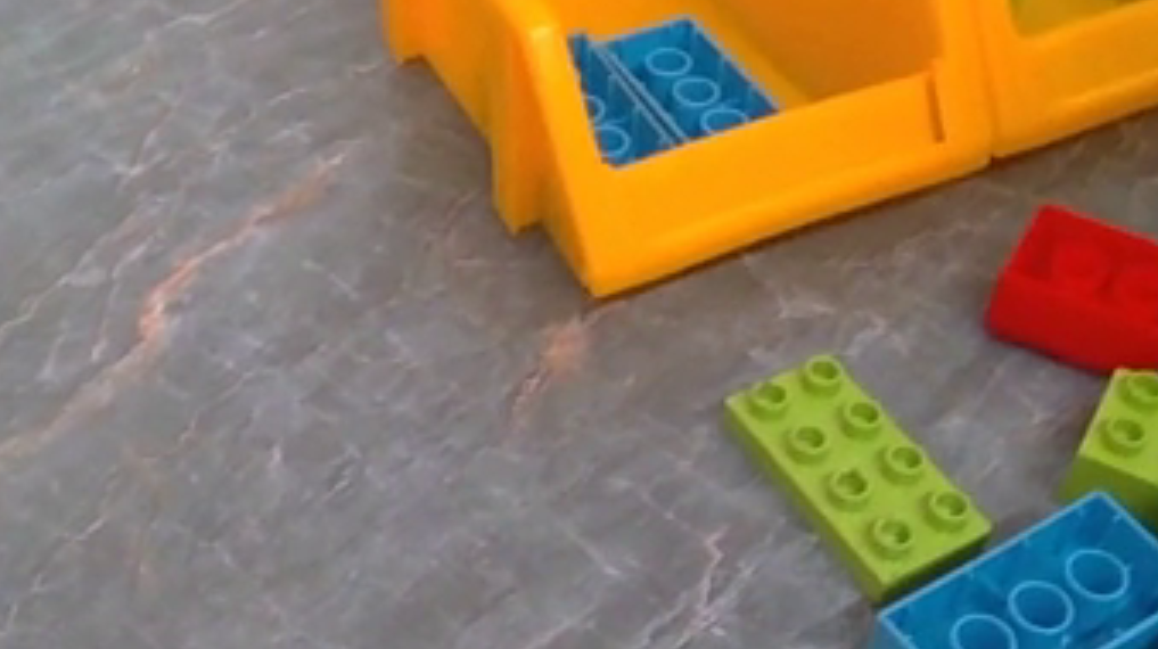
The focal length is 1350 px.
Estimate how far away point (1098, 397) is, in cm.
34.3
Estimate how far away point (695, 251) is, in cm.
34.0
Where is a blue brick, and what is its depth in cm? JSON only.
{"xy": [1064, 606], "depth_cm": 28.0}
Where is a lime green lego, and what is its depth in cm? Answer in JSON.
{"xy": [896, 520], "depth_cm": 30.6}
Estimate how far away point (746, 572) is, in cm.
31.4
